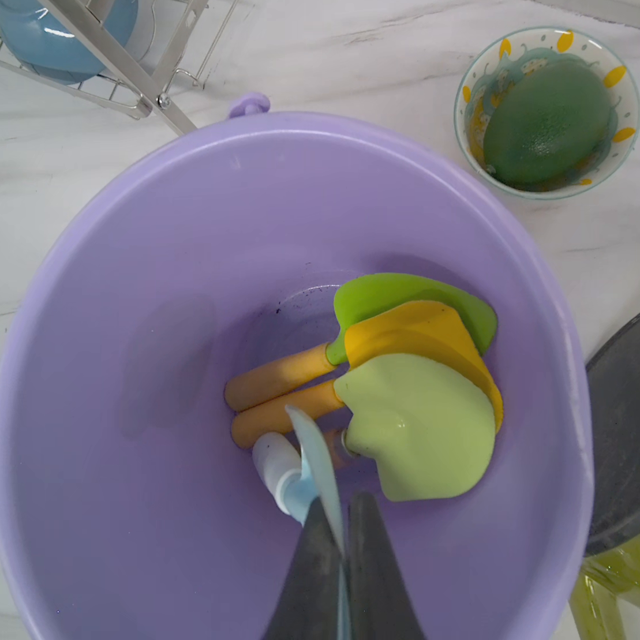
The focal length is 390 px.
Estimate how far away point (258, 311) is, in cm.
29.3
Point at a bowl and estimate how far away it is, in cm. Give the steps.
Pixel: (526, 49)
Edges: (547, 26), (547, 199)
Apparent size = 199 − 26 = 173 px
Real size ≈ 11.8 cm
Distance from the camera = focal length × real size / apparent size = 390 × 11.8 / 173 = 26.6 cm
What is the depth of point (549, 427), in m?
0.130
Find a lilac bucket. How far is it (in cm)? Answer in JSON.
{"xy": [183, 283], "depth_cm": 20.5}
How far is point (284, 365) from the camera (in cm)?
25.5
